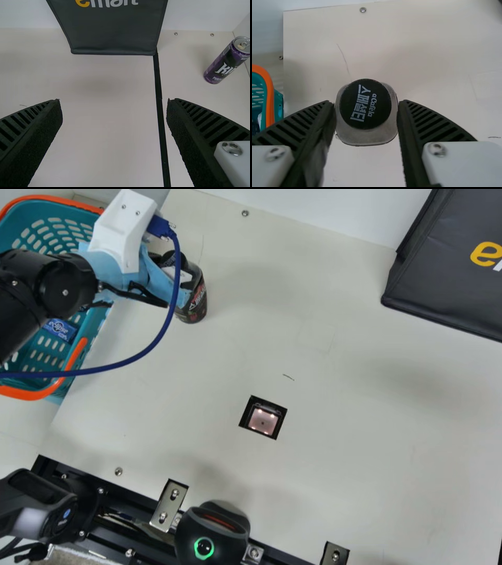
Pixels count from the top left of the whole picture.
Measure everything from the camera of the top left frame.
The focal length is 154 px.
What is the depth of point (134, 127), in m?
0.431
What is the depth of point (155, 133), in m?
0.425
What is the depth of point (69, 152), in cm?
40.1
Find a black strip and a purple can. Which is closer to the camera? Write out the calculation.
Black strip: pixel (159, 93), depth: about 47.8 cm
Purple can: pixel (226, 62), depth: about 40.1 cm
Depths: 40.1 < 47.8
Answer: purple can
